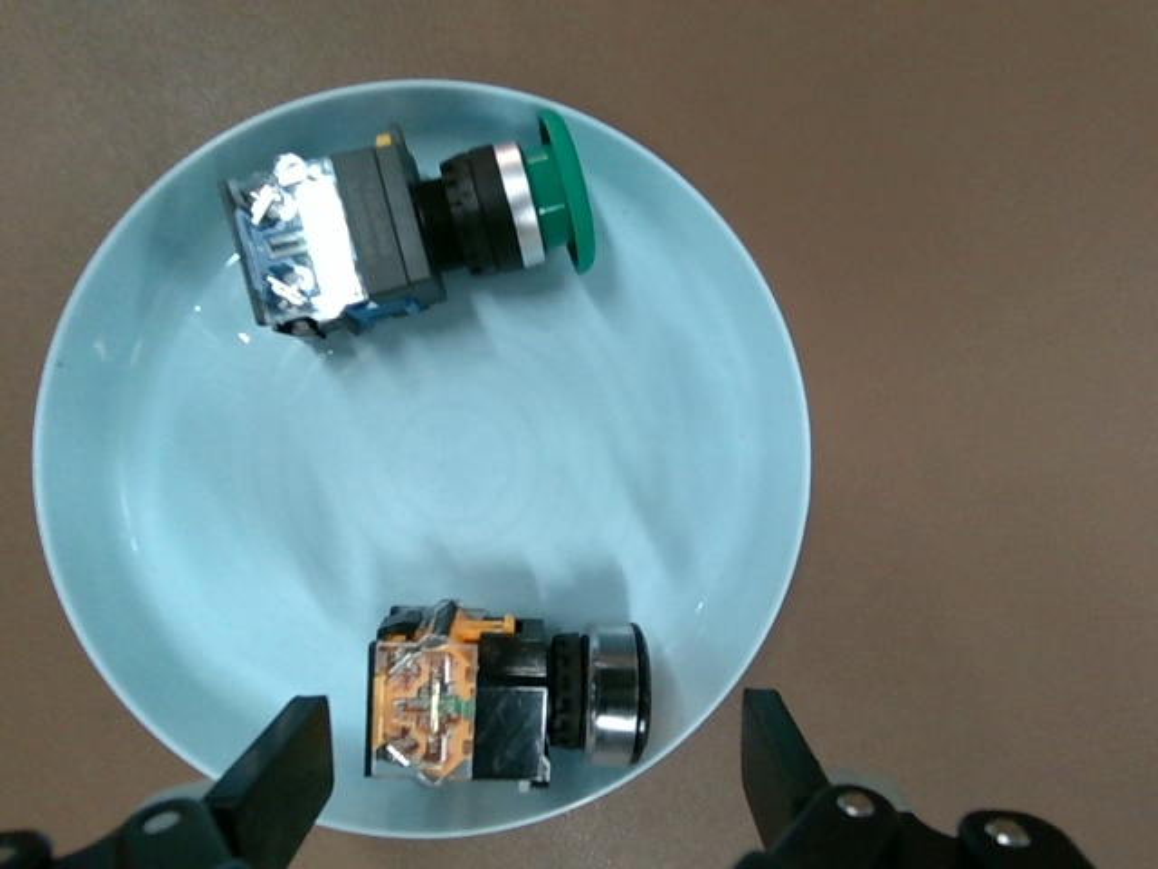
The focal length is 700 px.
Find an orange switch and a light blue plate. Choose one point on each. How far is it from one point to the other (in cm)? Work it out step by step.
Orange switch: at (487, 697), depth ≈ 16.6 cm
Light blue plate: at (545, 469), depth ≈ 19.1 cm
Difference in the image plane ≈ 5.4 cm
Depth difference = 19.1 - 16.6 = 2.5 cm
Distance = √(difference in the image plane² + depth difference²) = √(5.4² + 2.5²) = 6.0 cm
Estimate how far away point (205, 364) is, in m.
0.18
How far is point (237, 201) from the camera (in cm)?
15.3
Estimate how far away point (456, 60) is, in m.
0.18
